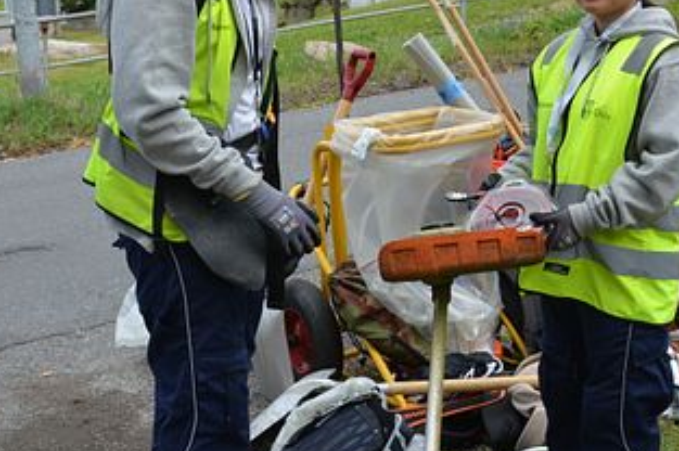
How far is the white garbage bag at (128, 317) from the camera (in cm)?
554.7
